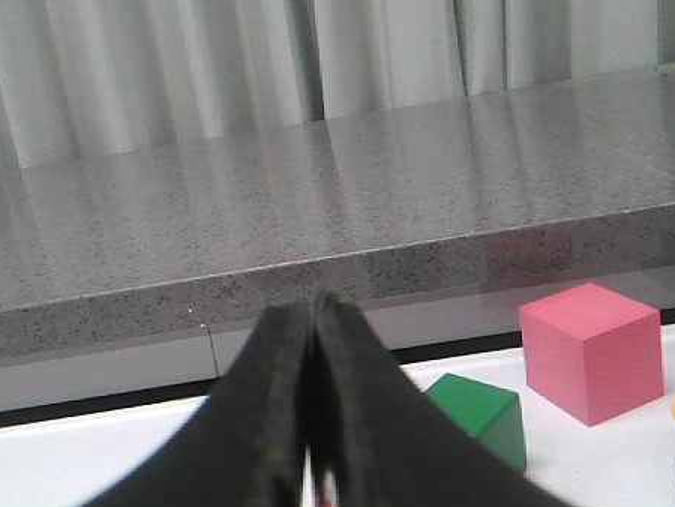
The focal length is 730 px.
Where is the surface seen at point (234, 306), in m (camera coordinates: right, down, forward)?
(-0.077, 0.040, 0.553)

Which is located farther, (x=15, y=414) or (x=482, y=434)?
(x=15, y=414)

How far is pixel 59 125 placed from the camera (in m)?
1.040

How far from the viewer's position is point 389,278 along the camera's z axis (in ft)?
1.806

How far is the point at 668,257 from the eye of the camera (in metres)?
0.547

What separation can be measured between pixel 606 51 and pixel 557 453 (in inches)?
31.65

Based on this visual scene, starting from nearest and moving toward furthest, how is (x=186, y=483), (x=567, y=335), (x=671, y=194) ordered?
(x=186, y=483) → (x=567, y=335) → (x=671, y=194)

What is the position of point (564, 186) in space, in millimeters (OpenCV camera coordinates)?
(185, -55, 606)

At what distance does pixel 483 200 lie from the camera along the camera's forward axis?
23.99 inches

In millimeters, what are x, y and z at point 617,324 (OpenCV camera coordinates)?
(171, 43, 467)

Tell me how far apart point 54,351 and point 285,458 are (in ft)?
1.724

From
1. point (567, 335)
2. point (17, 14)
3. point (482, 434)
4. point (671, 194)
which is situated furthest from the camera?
point (17, 14)

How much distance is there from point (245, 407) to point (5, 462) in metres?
0.515

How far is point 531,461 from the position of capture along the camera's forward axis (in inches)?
17.95

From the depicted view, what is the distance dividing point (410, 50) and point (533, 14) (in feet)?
0.606

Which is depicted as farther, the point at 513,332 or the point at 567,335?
the point at 513,332

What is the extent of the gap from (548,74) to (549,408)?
71.3cm

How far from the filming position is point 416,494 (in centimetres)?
6.6

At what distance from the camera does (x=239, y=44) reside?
40.24 inches

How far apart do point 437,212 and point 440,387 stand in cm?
19.0

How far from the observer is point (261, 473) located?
2.77 inches

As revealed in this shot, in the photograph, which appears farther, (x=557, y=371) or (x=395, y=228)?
(x=395, y=228)

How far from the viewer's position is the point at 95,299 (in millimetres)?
543
